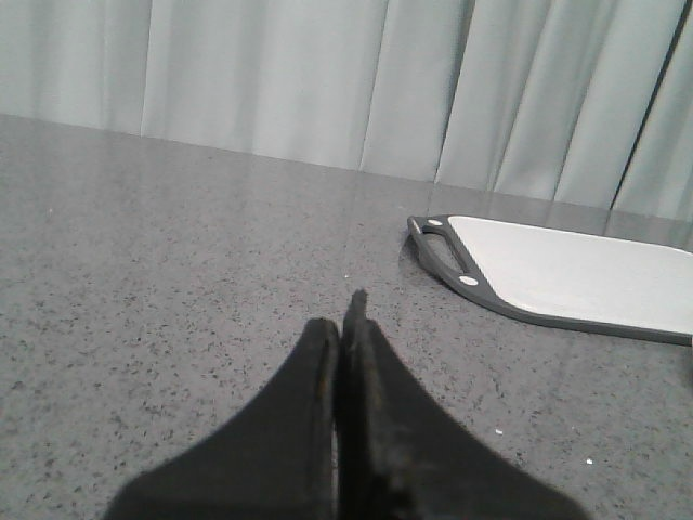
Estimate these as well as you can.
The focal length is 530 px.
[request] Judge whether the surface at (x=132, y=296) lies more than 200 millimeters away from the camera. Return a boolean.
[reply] true
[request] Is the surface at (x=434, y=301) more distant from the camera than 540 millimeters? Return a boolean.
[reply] false
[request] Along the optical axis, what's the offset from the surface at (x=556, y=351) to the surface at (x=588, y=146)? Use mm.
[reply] 422 millimeters
